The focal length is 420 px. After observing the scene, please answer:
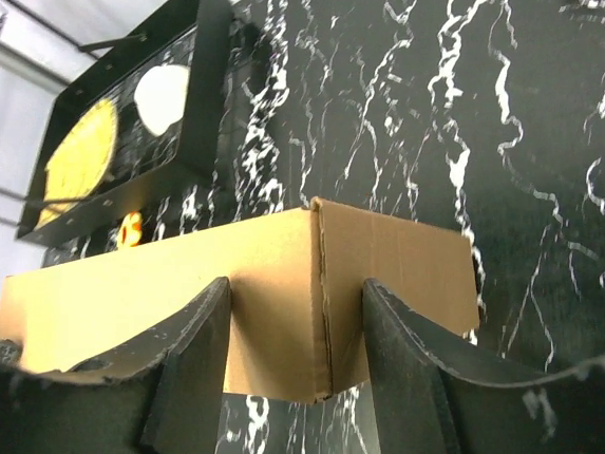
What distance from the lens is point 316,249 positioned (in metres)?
0.13

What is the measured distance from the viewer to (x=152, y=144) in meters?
0.61

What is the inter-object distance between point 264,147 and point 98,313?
295 millimetres

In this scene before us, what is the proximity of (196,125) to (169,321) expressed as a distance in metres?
0.38

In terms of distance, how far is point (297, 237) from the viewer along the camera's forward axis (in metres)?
0.13

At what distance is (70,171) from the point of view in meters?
0.65

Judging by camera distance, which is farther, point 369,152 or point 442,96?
point 369,152

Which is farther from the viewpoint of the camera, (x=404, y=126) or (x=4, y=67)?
(x=4, y=67)

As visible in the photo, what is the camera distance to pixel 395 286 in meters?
0.17

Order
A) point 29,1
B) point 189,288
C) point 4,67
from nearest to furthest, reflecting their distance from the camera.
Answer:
point 189,288
point 29,1
point 4,67

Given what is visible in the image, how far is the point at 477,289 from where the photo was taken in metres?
0.27

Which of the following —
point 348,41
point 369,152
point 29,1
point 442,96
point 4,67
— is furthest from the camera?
point 4,67

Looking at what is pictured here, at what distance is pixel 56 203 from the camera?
1.708ft

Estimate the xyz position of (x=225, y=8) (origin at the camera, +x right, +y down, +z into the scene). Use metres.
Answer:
(-0.101, -0.287, 0.546)

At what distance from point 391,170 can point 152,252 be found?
8.86 inches

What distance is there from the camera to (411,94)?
35.7 centimetres

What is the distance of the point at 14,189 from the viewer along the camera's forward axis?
720mm

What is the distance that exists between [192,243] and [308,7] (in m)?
0.42

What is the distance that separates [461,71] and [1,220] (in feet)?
2.45

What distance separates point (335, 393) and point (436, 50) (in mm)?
326

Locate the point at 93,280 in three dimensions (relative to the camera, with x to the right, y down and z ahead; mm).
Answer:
(-102, 26, 199)

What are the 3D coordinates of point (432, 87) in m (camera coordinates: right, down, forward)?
(0.109, -0.117, 0.347)

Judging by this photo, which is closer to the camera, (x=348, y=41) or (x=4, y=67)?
(x=348, y=41)
